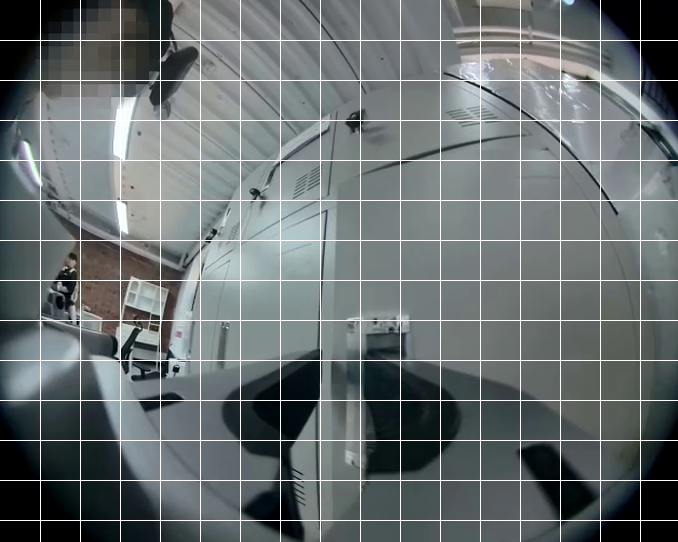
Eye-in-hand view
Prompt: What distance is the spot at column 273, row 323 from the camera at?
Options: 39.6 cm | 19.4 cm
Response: 19.4 cm

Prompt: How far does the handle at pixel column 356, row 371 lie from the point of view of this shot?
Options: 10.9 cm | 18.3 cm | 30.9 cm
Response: 10.9 cm

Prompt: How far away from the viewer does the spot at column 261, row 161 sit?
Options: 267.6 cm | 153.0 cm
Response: 153.0 cm

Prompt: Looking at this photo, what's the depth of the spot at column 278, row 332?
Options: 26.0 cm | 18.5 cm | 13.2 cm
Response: 18.5 cm

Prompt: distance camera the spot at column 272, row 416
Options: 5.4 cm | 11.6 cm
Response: 5.4 cm

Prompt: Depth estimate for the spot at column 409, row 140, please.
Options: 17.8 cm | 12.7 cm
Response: 17.8 cm

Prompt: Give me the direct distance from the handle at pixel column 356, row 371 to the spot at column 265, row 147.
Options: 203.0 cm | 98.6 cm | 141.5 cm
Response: 203.0 cm

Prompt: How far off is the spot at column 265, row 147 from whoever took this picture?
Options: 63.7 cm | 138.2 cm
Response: 138.2 cm

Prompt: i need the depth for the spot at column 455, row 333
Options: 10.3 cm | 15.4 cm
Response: 10.3 cm

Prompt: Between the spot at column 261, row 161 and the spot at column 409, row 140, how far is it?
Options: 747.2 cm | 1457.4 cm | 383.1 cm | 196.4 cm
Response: 196.4 cm

